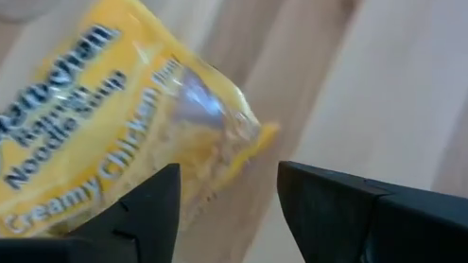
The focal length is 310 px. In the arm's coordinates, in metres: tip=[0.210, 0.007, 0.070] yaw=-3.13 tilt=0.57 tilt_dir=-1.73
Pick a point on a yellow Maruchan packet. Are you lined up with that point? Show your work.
Yellow Maruchan packet: at (129, 108)
Spot straight below the gripper: (212, 180)
Error right in the image ≈ -0.040 m
Error up in the image ≈ 0.031 m
Image right, in the arm's axes = (cos(yaw), sin(yaw)) = (cos(-3.13), sin(-3.13)) = (-1.000, -0.012)
Image up, in the arm's axes = (-sin(yaw), cos(yaw)) = (0.012, -1.000)
Move = error right × image right + error up × image up = -0.040 × (-1.000, -0.012) + 0.031 × (0.012, -1.000) = (0.040, -0.031) m
Target = tip + move = (0.210, 0.007) + (0.040, -0.031) = (0.250, -0.024) m
Length of the move = √(0.040² + (-0.031)²) = 0.051 m
Lined up (within 0.02 m)? 0.051 ≥ 0.02, so no
